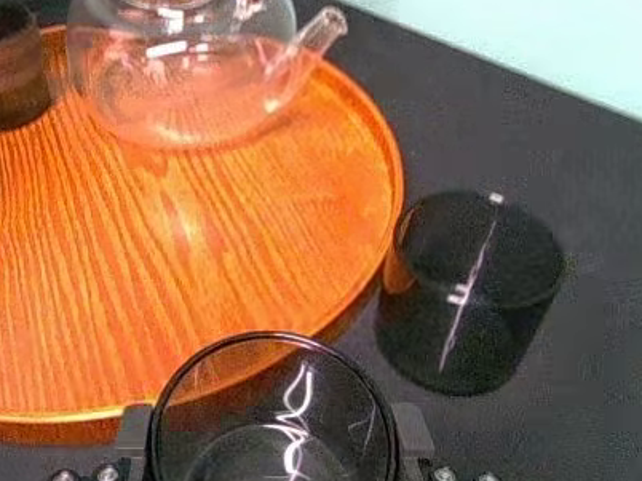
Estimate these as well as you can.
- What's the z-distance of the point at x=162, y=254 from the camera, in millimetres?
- 314 millimetres
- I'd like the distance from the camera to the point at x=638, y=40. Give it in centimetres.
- 42.0 centimetres
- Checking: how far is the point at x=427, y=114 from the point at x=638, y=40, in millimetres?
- 137 millimetres
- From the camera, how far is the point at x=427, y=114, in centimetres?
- 42.7 centimetres
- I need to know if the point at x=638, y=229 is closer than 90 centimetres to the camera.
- yes
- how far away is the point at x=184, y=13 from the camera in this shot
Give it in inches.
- 13.0 inches
